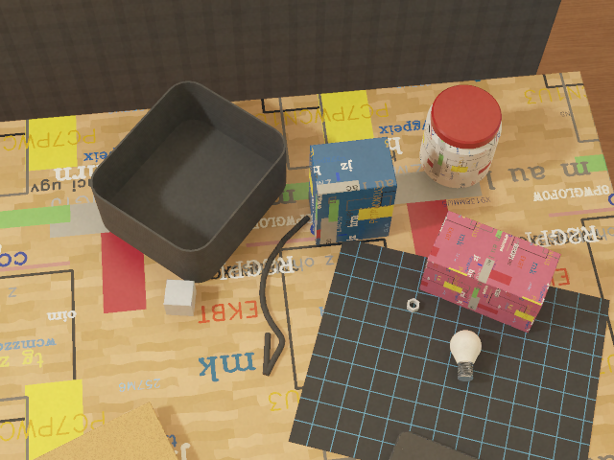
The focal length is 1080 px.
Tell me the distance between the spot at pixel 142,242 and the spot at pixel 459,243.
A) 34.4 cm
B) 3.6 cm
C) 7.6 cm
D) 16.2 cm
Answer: A)
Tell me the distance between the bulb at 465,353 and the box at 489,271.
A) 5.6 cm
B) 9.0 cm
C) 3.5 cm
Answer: B)
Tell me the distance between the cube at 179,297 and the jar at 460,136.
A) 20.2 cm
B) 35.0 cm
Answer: B)
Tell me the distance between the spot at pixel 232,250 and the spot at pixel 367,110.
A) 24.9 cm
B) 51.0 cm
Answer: A)
